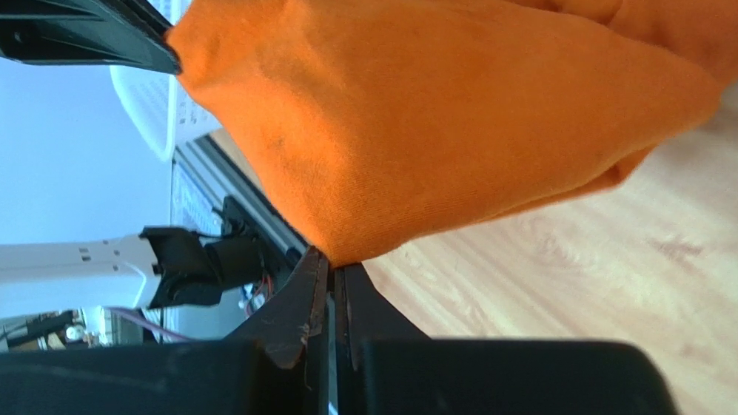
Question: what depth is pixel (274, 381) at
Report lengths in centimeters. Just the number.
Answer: 4.2

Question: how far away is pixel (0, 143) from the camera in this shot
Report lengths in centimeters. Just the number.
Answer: 61.0

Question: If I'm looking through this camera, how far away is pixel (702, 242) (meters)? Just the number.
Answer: 0.241

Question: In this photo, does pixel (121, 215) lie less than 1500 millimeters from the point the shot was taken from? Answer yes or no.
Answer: Yes.

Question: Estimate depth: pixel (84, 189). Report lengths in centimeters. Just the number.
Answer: 71.6

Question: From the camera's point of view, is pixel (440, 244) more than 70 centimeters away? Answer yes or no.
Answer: No.

